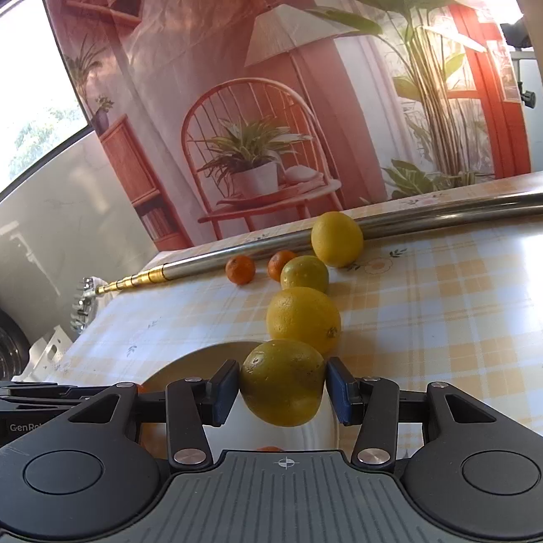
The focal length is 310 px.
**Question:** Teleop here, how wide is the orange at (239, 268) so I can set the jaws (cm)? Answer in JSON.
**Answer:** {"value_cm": 3.7}

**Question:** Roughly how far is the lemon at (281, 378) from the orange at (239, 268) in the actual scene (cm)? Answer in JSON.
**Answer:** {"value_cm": 27.3}

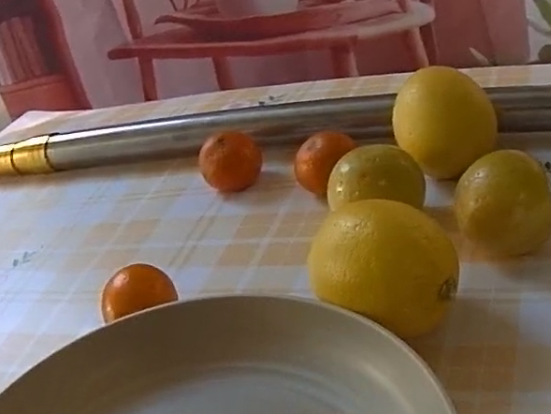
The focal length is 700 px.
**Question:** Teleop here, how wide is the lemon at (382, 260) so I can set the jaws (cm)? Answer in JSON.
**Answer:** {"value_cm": 6.1}

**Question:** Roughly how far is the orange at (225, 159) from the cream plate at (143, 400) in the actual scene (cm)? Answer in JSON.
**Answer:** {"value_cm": 17.6}

